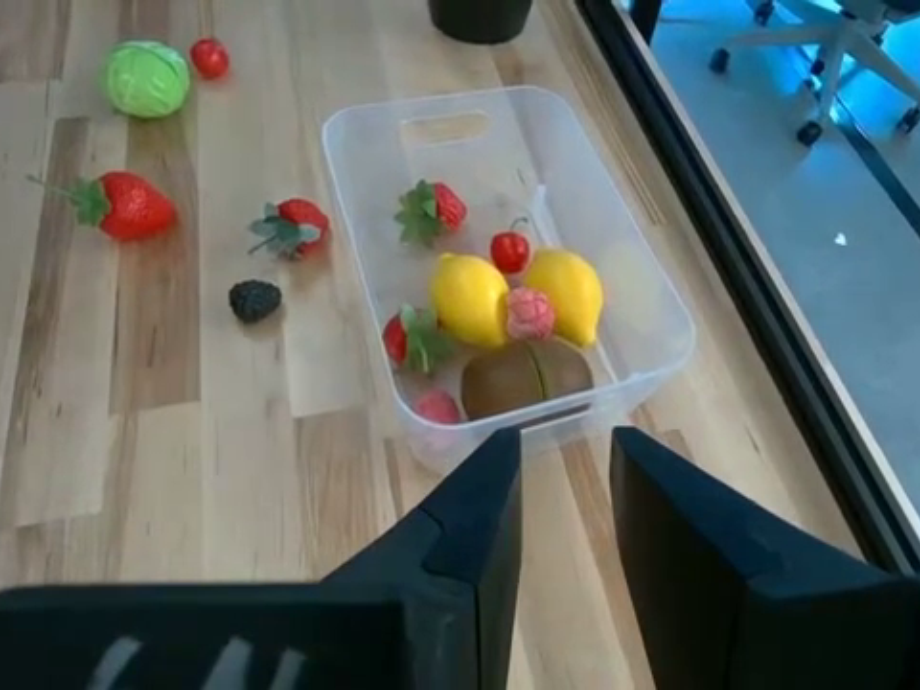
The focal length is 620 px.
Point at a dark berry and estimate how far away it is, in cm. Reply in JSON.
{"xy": [255, 298], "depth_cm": 33.6}
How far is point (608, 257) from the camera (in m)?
0.35
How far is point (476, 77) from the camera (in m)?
0.48
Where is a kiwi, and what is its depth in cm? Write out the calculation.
Pixel: (535, 370)
Edges: (462, 390), (582, 356)
Span in the image = sqrt((582 - 462)^2 + (390 - 356)^2) = 125 px
Real span ≈ 6.3 cm
Depth = focal length * real span / span in the image = 620 * 6.3 / 125 = 31.2 cm
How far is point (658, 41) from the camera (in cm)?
201.3
